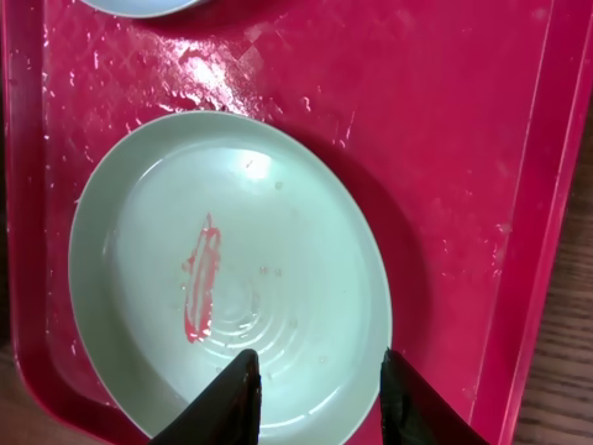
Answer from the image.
Relative to the camera, is the smeared plate seen at (231, 267) farther off than pixel (384, 300)? Yes or no?
Answer: Yes.
What's the camera's distance to pixel (190, 319) (centimeters)? Tell me briefly.
Answer: Pixel (190, 319) sits about 23.1 centimetres away.
Checking: how far is pixel (370, 351) from my camera right now (centimeters)? Tell me briefly.
Answer: It's about 18.5 centimetres away.
